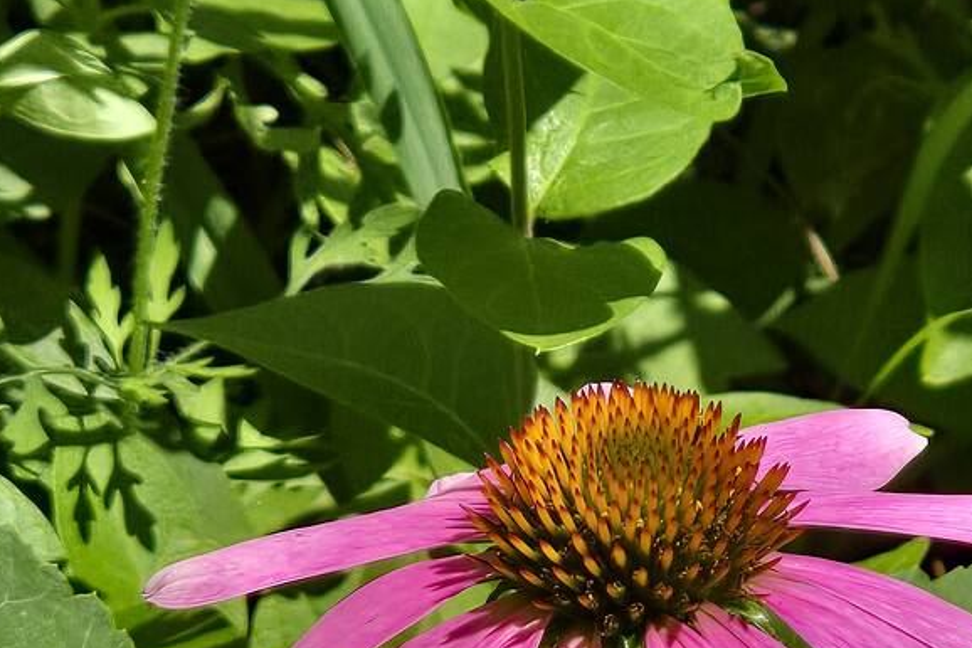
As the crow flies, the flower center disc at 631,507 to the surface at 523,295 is 6 centimetres.
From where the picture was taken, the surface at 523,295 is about 32 centimetres away.
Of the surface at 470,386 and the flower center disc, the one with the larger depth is the surface at 470,386.
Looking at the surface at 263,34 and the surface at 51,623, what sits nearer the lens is the surface at 51,623.
